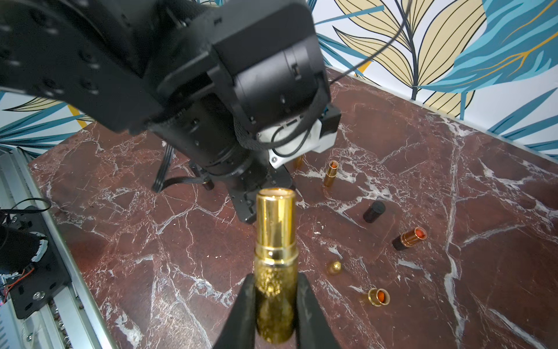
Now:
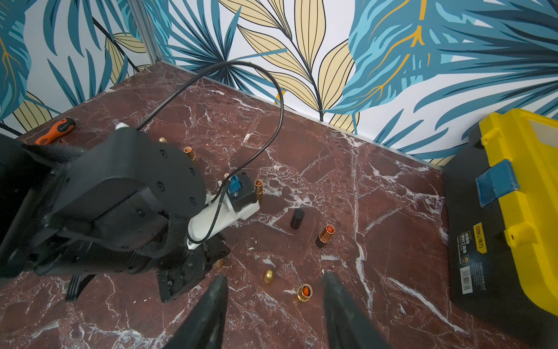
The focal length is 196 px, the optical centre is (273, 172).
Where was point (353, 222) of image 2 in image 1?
[446, 229]
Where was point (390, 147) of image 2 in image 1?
[514, 142]
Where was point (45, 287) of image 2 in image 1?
[144, 225]
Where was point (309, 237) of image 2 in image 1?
[384, 235]
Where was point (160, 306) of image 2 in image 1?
[229, 266]
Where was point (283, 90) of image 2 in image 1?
[369, 60]
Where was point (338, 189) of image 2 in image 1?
[429, 186]
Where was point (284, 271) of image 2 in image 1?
[352, 265]
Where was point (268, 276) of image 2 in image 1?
[337, 267]
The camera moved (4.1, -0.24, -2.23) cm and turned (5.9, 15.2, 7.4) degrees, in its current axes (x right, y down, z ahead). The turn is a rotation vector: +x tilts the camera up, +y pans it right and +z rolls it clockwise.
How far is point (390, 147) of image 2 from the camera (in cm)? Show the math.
Match in image 1: (514, 142)
Lens distortion: small
Corrected for the turn = (514, 142) rotated by (-5.9, -15.2, -7.4) degrees = (409, 146)
Parallax in x = 409 - 390 = 19 px
Pixels from centre = 409 - 273 = 136 px
Depth = (focal length × move right - pixels from centre × move ahead) / parallax = (196 × 4.1 - 136 × (-2.23)) / 19 = (803.6 - (-303.28)) / 19 = 1106.88 / 19 = 58.3 cm
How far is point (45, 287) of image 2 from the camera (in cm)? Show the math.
Match in image 1: (144, 225)
Lens distortion: small, but non-square pixels can throw off triangulation
Depth by eye ≈ 30.4 cm
